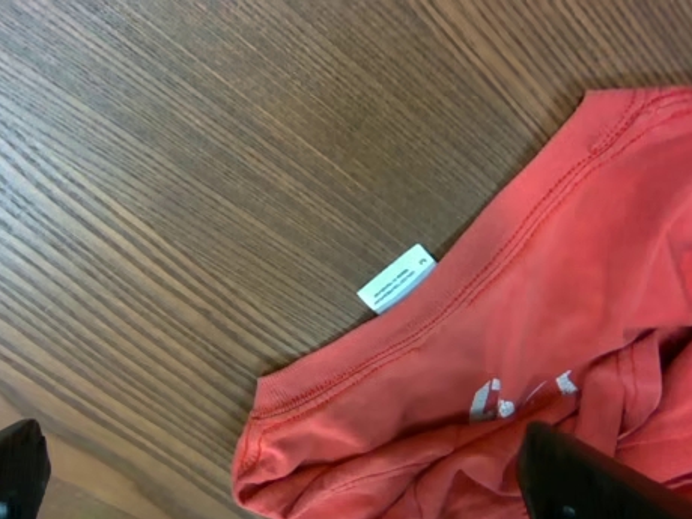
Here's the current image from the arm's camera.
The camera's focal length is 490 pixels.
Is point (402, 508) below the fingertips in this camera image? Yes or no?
yes
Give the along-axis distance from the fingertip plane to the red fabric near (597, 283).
106 millimetres
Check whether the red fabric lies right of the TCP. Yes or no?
yes
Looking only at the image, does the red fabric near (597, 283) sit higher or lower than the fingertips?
higher
